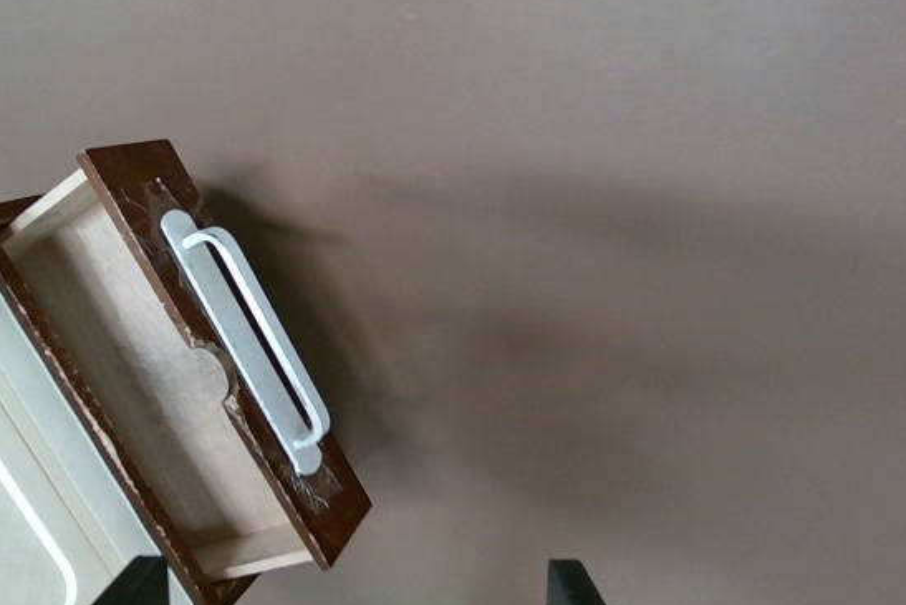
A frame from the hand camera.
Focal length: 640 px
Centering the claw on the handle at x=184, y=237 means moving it five inches left and three inches up.
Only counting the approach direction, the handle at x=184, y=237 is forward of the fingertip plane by eleven inches.
